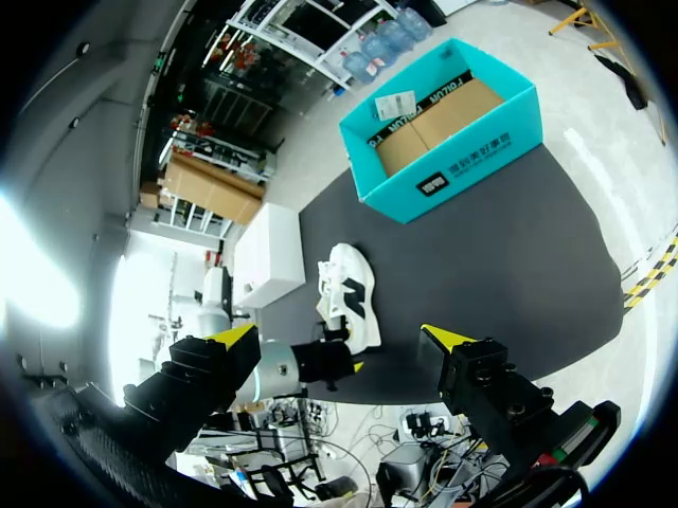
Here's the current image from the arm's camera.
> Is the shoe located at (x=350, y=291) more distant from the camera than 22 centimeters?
Yes.
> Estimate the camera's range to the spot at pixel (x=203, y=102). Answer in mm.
3396 millimeters, roughly.
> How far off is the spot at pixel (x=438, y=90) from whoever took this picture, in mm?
445 millimeters or so.
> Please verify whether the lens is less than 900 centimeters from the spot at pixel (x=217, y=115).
Yes.
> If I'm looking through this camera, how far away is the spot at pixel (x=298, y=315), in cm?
Its depth is about 76.2 centimeters.
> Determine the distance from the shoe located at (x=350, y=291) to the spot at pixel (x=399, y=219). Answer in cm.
That's roughly 19.7 centimeters.
